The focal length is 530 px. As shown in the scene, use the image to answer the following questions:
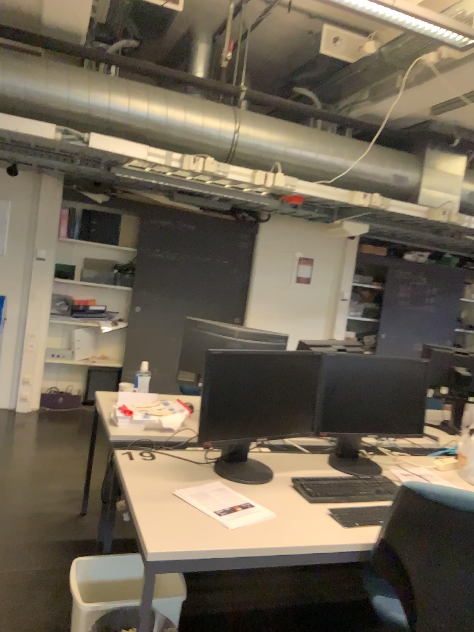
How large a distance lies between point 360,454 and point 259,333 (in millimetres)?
758

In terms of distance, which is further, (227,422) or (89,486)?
(89,486)

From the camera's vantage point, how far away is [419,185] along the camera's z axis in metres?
4.07

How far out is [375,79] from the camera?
12.1 feet

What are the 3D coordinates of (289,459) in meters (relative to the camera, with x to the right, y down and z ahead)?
(0.23, 0.64, 2.36)

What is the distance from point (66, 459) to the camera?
3.91 m

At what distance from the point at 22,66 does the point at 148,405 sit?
2.17m

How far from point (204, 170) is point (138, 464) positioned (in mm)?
1991

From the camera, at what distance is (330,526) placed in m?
1.76

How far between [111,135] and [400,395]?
87.7 inches

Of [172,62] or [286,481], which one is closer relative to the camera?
[286,481]

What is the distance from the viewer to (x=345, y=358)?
2.29 m

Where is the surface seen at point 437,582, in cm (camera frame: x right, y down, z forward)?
(55, 75, 148)

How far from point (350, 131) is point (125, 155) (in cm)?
190

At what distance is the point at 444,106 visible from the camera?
3.55 meters

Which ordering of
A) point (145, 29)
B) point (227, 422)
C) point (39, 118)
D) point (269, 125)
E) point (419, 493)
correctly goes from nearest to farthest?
point (419, 493) < point (227, 422) < point (39, 118) < point (269, 125) < point (145, 29)

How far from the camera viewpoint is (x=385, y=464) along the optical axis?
2494 mm

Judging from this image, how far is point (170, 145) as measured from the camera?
336cm

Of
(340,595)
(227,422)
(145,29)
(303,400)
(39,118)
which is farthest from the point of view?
(145,29)

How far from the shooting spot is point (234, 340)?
2547 mm

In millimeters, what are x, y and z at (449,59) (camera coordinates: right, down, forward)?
(1209, -1459, 3041)

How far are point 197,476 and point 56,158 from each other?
2.44 metres

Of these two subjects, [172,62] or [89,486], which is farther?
[172,62]
